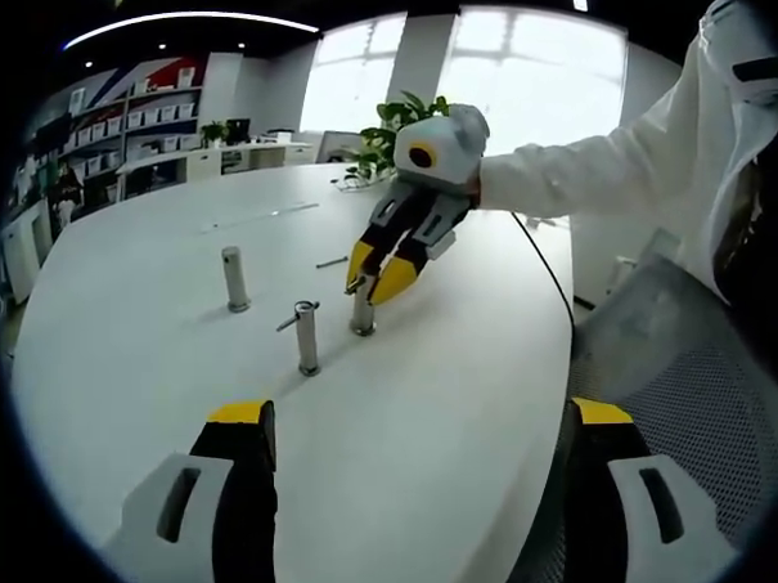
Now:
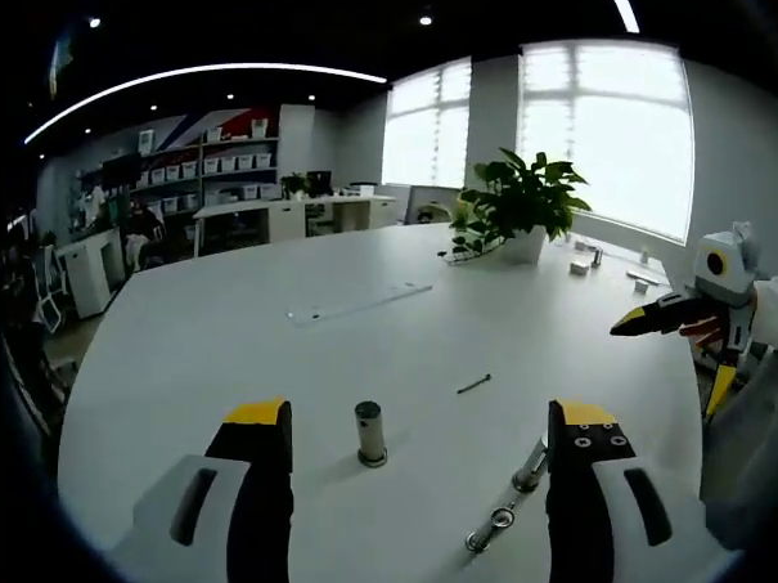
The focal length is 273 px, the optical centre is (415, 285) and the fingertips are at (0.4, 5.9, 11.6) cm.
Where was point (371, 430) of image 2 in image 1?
[233, 266]
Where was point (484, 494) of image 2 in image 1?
[324, 335]
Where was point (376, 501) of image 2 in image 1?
[235, 334]
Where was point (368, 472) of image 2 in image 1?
[233, 316]
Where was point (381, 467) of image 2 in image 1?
[244, 312]
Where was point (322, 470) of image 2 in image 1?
[199, 317]
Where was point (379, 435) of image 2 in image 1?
[240, 274]
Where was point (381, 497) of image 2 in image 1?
[240, 331]
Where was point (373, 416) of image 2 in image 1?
[234, 255]
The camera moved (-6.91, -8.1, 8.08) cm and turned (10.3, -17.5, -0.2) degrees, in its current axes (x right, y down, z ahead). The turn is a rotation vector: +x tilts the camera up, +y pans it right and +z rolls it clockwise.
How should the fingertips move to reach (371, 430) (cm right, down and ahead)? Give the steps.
Match in image 1: (233, 266)
Lens distortion: too large to triangulate
Depth by eye ≈ 17.9 cm
Right of the camera ≈ -3.2 cm
Down from the camera ≈ 10.6 cm
Offset = (right, down, depth) - fingertips = (-3.2, 10.6, 17.9) - (0.4, 5.9, 11.6) = (-3.6, 4.7, 6.3) cm
Between the fingers? no
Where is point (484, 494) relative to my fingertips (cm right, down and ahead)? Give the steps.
Match in image 1: (324, 335)
Lens distortion: too large to triangulate
Depth by eye ≈ 17.0 cm
Right of the camera ≈ 5.6 cm
Down from the camera ≈ 17.2 cm
Offset = (right, down, depth) - fingertips = (5.6, 17.2, 17.0) - (0.4, 5.9, 11.6) = (5.2, 11.3, 5.4) cm
Between the fingers? no
